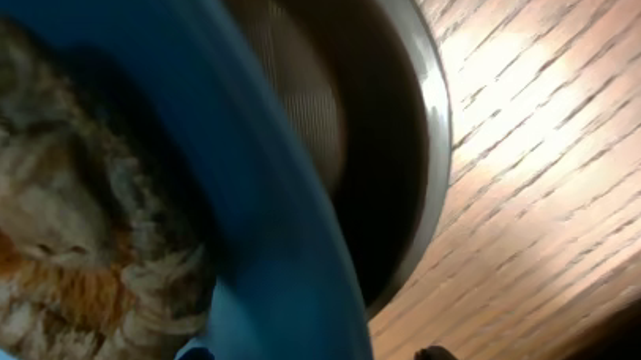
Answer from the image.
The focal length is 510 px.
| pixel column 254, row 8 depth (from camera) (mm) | 75 |
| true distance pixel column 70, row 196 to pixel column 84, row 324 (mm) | 24 |
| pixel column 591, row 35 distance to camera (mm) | 87 |
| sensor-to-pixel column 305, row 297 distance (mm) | 72 |
